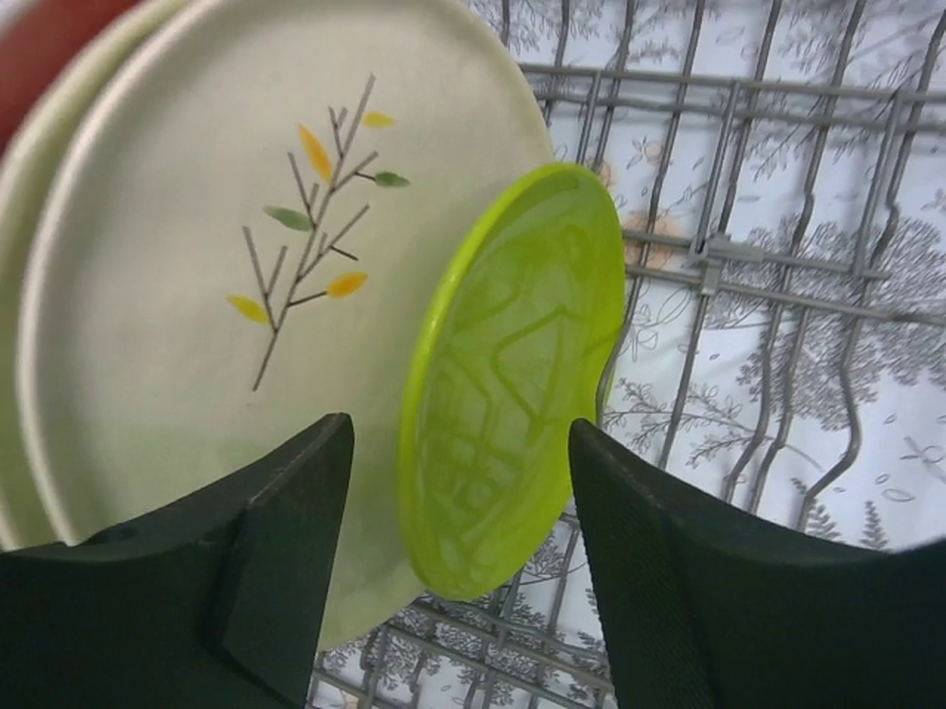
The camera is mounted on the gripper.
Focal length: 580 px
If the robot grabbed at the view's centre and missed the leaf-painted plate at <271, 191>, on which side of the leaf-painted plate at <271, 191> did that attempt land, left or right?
Right.

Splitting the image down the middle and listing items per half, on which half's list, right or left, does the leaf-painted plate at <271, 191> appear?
Left.

